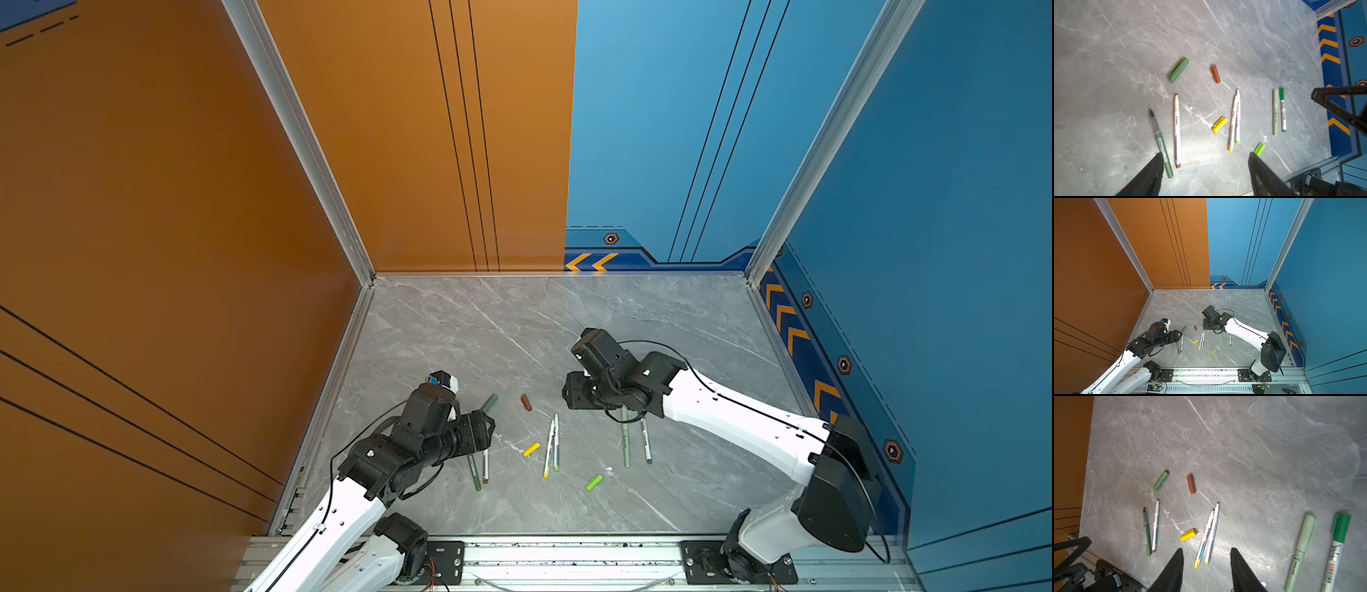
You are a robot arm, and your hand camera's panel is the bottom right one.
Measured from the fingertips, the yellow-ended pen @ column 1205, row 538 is 153 millimetres away.
